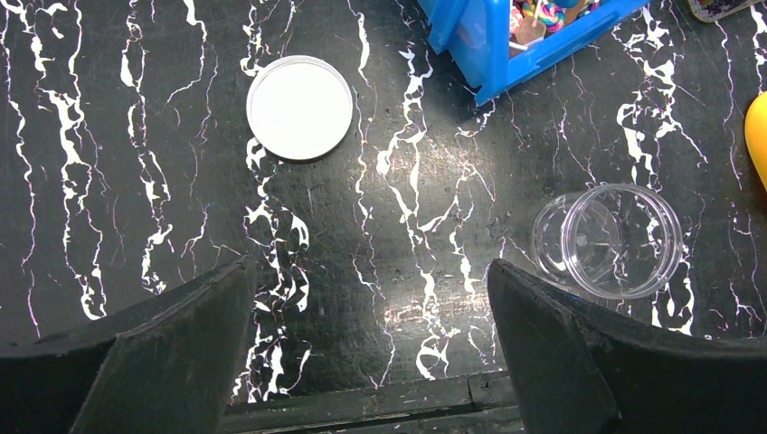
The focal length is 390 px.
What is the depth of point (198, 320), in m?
0.103
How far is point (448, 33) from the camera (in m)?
0.289
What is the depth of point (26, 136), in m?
0.314
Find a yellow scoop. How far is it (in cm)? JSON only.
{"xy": [760, 160], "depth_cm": 33.5}
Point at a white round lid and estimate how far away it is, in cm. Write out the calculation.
Pixel: (299, 95)
Opposite edges: (262, 71), (335, 144)
Span in the image = sqrt((335 - 262)^2 + (144 - 71)^2) = 103 px
Real span ≈ 8.4 cm
Distance = focal length * real span / span in the image = 390 * 8.4 / 103 = 31.8 cm
